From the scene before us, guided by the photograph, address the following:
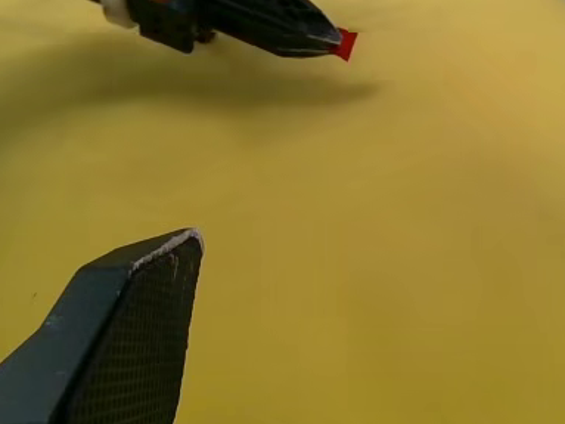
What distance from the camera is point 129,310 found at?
0.073m

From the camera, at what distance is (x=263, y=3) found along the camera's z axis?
0.300 m

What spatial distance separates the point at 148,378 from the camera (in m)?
0.079

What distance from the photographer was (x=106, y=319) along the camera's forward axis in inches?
2.72

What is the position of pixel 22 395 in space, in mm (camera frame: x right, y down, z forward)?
(-26, 18, 62)

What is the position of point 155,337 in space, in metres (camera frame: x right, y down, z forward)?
(-0.017, 0.017, 0.082)

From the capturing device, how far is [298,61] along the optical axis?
353 mm

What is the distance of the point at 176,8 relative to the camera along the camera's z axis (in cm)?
29.3

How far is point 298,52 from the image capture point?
31.1 centimetres

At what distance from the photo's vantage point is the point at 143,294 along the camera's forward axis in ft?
0.256

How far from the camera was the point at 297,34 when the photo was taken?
303mm
